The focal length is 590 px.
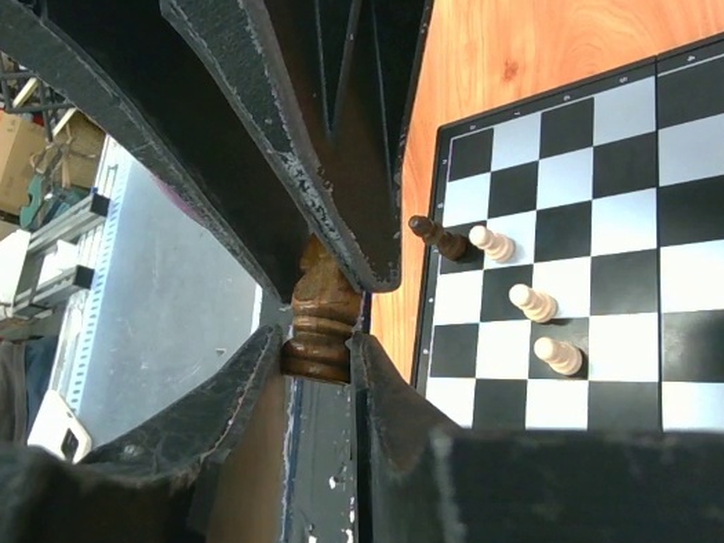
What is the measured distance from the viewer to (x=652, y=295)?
0.28m

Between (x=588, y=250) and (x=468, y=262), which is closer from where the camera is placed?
(x=588, y=250)

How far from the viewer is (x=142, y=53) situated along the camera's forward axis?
118mm

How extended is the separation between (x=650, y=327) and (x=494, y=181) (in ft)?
0.42

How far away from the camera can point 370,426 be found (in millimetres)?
85

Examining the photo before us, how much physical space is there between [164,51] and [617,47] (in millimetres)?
310

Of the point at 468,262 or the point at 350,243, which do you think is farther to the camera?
the point at 468,262

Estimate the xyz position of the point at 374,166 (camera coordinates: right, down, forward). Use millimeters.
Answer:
(3, -24, 133)

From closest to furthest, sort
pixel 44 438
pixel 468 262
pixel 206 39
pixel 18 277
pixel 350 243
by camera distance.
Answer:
pixel 206 39
pixel 350 243
pixel 468 262
pixel 44 438
pixel 18 277

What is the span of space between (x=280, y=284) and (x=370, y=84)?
0.166 ft

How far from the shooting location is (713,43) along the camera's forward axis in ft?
0.97

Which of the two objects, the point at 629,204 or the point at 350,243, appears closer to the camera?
the point at 350,243

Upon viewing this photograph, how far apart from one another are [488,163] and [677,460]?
350 mm

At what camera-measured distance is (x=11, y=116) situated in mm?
3370

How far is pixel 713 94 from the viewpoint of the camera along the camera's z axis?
0.943ft

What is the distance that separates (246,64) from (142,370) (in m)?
0.58

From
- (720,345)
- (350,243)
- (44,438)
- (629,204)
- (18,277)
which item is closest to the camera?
(350,243)

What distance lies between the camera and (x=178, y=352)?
0.58 m

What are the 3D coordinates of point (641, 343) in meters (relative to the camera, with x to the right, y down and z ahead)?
(0.128, 0.033, 0.276)

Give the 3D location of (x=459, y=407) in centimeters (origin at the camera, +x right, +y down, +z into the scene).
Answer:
(5.4, 7.5, 33.1)

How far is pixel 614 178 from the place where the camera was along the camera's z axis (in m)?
0.31

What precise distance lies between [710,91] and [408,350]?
0.22m

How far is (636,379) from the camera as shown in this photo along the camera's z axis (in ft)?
0.89
